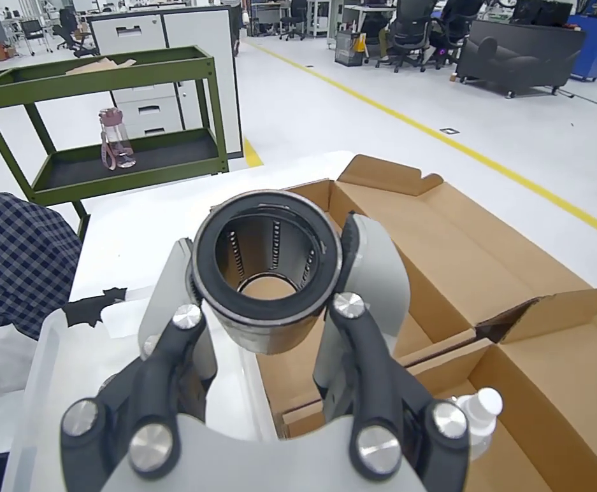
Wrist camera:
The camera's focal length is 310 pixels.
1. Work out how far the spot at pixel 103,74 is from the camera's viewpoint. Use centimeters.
Maybe 75.7cm.
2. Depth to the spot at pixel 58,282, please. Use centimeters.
About 60.2cm from the camera.
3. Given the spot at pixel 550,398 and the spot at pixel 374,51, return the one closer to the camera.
the spot at pixel 550,398
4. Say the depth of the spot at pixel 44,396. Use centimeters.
It's 24.8cm away.
